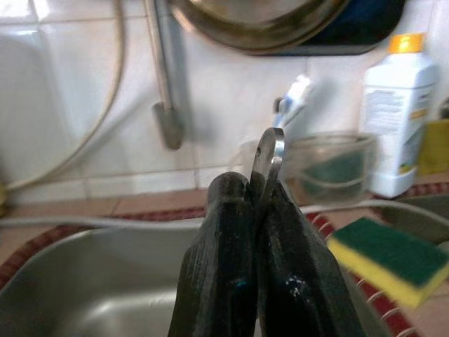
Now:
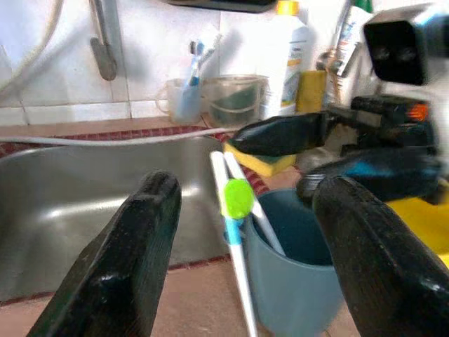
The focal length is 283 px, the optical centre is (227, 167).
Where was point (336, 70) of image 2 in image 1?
out of view
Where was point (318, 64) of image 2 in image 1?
[442, 111]
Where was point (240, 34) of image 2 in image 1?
[335, 84]
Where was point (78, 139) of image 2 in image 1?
[137, 219]
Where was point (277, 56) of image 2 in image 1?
[393, 108]
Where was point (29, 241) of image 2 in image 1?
out of view
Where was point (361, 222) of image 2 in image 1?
on the gripper
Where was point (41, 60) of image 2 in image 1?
[103, 131]
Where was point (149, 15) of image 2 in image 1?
[222, 70]
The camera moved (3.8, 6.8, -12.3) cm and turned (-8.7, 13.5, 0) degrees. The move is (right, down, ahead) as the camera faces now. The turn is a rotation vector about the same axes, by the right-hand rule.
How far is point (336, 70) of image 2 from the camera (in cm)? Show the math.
Same point in image 1: out of view, so can't triangulate
Estimated depth ~ 61.9 cm
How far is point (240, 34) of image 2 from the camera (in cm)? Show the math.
Same point in image 1: (335, 84)
Lens distortion: small
Corrected for the turn = (335, 84) rotated by (8.7, -13.5, 0) degrees = (267, 41)
Parallax in x = 267 - 240 = 27 px
Pixels from centre = 267 - 227 = 40 px
Depth = (focal length * move right - pixels from centre * move ahead) / parallax = (283 * 3.8 - 40 * (-12.3)) / 27 = (1075.4 - (-492)) / 27 = 1567.4 / 27 = 58.1 cm
